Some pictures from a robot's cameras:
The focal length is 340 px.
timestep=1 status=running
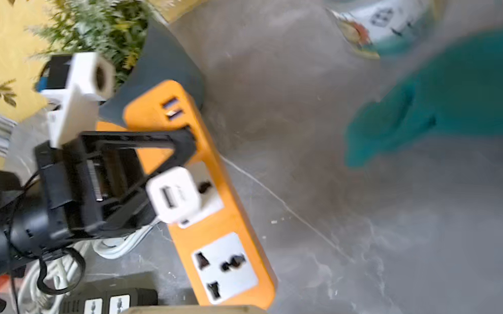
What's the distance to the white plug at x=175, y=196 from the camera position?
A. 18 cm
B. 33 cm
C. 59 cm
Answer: A.
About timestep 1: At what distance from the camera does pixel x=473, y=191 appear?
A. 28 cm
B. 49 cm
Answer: A.
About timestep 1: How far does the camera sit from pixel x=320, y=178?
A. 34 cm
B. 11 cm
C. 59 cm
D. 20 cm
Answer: A.
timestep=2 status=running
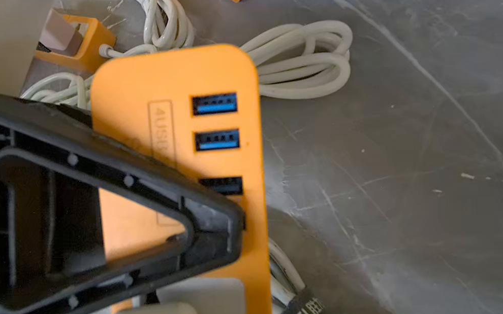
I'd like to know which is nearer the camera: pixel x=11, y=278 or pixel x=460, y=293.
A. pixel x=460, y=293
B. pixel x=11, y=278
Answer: B.
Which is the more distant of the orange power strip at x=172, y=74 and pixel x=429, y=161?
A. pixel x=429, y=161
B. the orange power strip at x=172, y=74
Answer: A.
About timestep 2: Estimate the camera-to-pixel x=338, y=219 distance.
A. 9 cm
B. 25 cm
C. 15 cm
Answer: B.
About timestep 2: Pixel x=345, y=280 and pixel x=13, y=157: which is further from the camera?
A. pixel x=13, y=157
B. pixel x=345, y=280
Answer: B.
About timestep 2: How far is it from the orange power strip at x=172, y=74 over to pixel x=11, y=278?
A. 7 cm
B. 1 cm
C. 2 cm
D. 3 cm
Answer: A.
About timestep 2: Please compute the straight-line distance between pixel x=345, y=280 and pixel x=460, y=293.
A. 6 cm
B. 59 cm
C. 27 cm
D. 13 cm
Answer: A.
